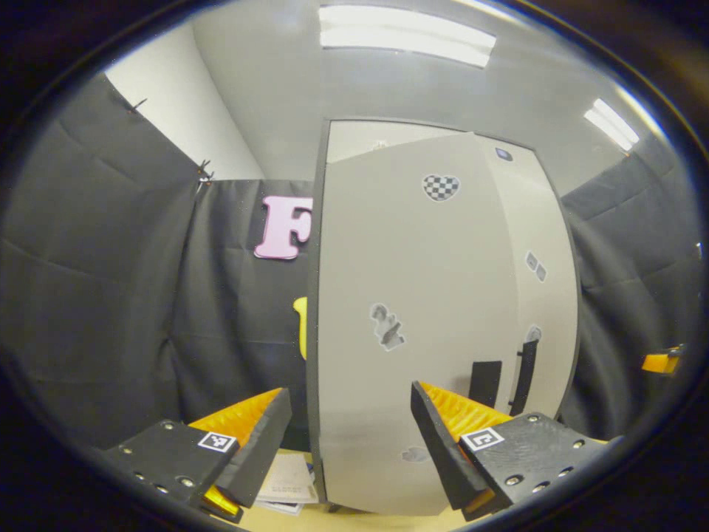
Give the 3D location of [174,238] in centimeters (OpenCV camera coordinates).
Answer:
(-74.0, -13.4, 76.3)

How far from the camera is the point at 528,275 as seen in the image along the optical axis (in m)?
0.287

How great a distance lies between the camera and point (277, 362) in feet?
2.416

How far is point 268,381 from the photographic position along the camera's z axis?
70.5 cm

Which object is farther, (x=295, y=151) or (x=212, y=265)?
(x=295, y=151)

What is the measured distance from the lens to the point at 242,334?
29.35 inches

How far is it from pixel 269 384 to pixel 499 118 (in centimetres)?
273.2

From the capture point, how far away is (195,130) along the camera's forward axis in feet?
3.227

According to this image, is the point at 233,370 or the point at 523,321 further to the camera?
the point at 233,370

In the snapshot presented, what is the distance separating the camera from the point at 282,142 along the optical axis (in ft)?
6.811

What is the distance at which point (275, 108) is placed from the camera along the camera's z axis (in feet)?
5.155

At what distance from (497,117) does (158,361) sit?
9.661 ft

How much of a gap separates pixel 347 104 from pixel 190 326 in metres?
2.109

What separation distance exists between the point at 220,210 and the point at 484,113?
2.257 meters

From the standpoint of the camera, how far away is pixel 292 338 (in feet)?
2.542

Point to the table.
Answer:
(343, 521)

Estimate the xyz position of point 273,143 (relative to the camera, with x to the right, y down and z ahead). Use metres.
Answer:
(-0.838, -1.474, 2.078)

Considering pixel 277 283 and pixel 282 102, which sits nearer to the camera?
pixel 277 283
